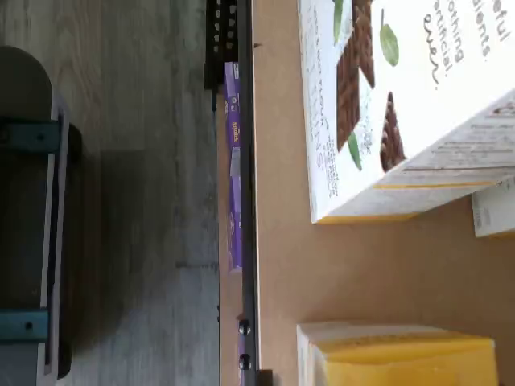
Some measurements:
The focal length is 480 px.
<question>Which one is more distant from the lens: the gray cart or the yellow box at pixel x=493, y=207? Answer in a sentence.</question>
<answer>Of the gray cart and the yellow box at pixel x=493, y=207, the one sitting further away is the gray cart.</answer>
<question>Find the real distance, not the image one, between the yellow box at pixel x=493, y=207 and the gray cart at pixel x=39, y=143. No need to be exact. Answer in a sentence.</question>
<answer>In the real scene, the yellow box at pixel x=493, y=207 and the gray cart at pixel x=39, y=143 are separated by 55 cm, point to point.</answer>
